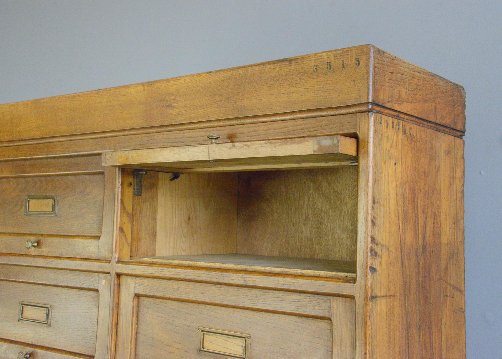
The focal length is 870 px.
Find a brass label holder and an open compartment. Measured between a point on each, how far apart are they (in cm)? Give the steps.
Brass label holder: pixel (35, 313), depth ≈ 144.1 cm
Open compartment: pixel (246, 212), depth ≈ 158.6 cm
Difference in the image plane ≈ 38.4 cm
Depth difference = 158.6 - 144.1 = 14.5 cm
Distance = √(difference in the image plane² + depth difference²) = √(38.4² + 14.5²) = 41.0 cm
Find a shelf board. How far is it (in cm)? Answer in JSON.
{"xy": [241, 155], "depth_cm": 117.8}
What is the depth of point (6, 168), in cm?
153.3
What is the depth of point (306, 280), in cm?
114.3
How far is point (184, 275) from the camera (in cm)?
125.4
